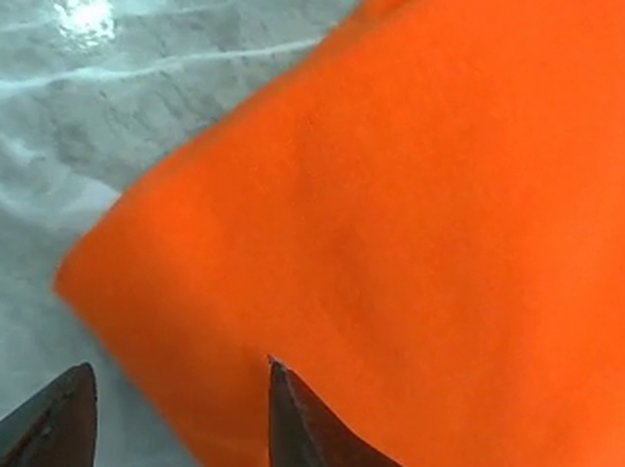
Would the orange cloth located at 513,218 remain out ahead of the end effector after it moves 0.05 meters forward?
a: Yes
b: No
b

Estimate the left/right move needed to align the gripper with the orange cloth located at 513,218.
a: left 0.07 meters
b: right 0.07 meters
b

